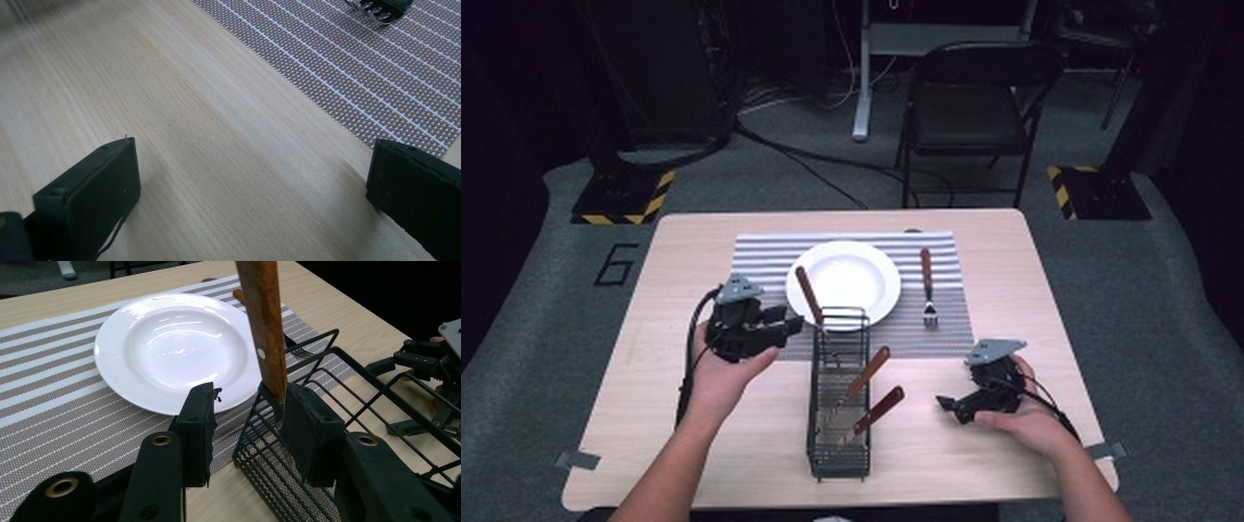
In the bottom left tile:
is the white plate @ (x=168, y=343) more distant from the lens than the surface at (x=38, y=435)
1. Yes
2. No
1
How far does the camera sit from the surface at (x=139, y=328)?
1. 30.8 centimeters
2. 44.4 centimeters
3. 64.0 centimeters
1
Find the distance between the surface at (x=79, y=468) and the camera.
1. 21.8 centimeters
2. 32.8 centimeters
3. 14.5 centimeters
1
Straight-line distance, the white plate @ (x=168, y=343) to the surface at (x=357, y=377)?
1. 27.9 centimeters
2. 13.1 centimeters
1
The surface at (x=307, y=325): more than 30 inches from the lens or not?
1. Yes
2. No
2
